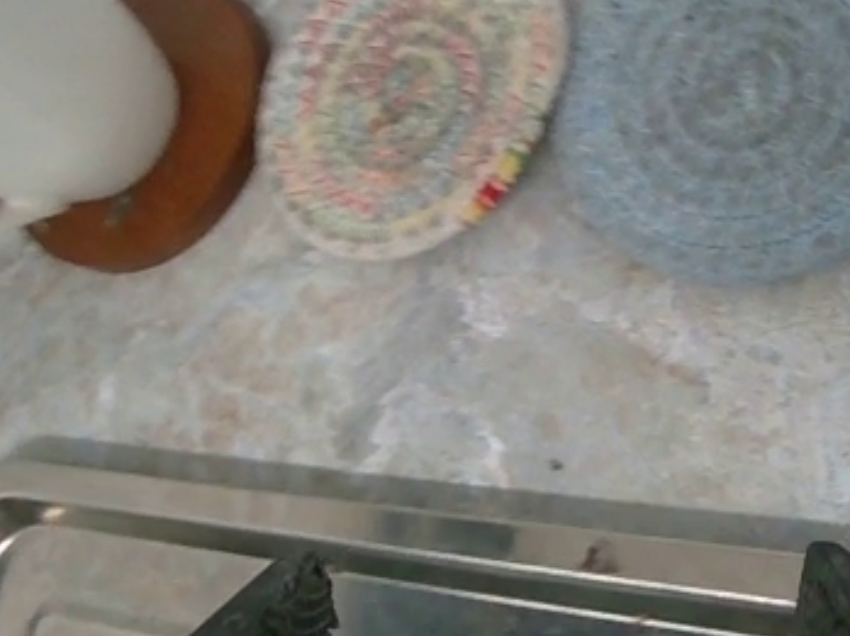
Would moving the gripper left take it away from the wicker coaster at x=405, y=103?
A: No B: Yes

A: No

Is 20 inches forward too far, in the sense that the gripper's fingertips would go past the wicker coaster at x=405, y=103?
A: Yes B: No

A: Yes

